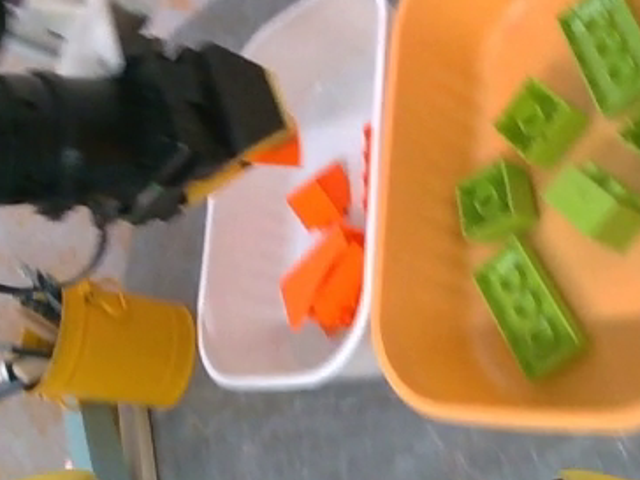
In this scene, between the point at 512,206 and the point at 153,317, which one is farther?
the point at 153,317

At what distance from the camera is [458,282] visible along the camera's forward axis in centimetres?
36.0

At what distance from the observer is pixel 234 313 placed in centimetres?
46.1

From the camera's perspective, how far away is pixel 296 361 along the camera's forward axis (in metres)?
0.449

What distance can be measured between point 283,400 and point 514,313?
19.7cm

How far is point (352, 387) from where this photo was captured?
421mm

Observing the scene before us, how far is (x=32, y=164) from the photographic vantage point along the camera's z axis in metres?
0.278

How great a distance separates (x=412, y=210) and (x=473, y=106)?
8.0 centimetres

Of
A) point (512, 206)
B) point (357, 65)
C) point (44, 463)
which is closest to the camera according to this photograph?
point (512, 206)

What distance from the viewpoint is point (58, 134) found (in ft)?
0.926

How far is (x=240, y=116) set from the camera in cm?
32.5

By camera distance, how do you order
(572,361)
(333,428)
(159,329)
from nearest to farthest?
(572,361) → (333,428) → (159,329)

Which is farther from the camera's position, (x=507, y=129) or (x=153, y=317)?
(x=153, y=317)

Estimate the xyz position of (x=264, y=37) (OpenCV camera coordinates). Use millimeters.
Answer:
(-38, -141, 479)

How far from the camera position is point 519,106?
1.121 feet

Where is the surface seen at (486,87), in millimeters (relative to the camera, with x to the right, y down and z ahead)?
(94, -86, 388)

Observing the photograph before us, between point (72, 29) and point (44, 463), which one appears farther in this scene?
point (44, 463)

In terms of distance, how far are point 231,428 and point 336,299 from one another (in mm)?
169

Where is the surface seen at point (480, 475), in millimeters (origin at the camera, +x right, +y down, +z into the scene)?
(79, 116, 336)

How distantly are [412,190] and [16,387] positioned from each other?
36.3cm

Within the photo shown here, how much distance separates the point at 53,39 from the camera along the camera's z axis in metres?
0.348

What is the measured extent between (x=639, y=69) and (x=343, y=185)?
0.202m

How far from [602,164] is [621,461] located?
0.133 m
